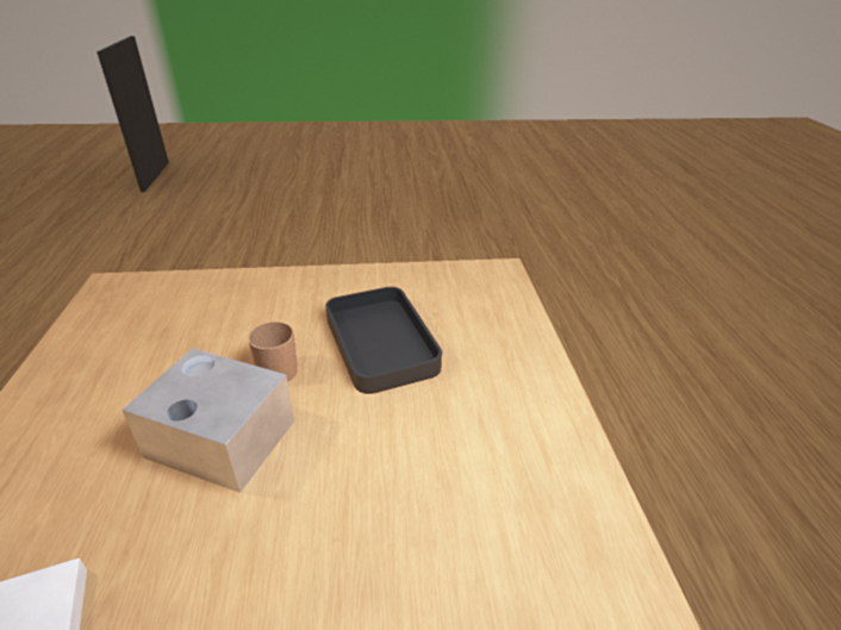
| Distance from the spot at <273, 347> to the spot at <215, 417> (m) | 0.18 m |
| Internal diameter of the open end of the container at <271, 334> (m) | 0.05 m |
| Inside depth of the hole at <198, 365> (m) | 0.01 m |
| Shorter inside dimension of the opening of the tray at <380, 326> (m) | 0.11 m |
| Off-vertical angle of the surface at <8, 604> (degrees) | 90° |
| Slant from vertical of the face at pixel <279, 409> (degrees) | 0° |
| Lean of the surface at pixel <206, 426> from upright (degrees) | 90° |
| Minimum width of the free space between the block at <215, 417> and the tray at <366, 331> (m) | 0.08 m |
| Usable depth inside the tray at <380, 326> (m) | 0.02 m |
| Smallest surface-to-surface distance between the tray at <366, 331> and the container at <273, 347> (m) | 0.06 m |
